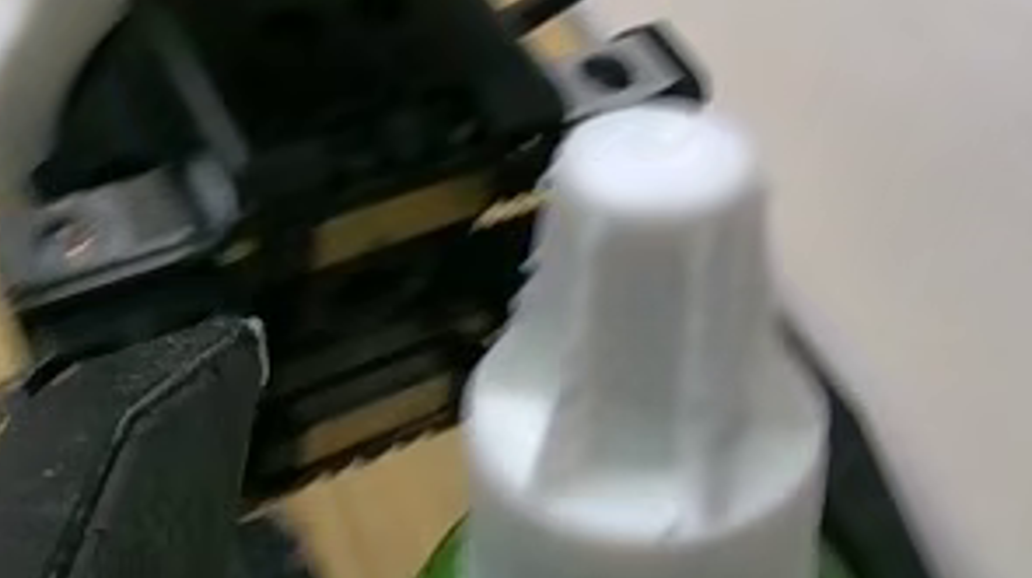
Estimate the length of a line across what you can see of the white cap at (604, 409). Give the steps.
Real size ≈ 2.7 cm
Edges: (467, 409), (823, 409)
Size in pixels = 823 - 467 = 356 px
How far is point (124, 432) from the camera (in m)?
0.080
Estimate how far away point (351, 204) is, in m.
0.132
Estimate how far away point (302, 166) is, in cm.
12.9
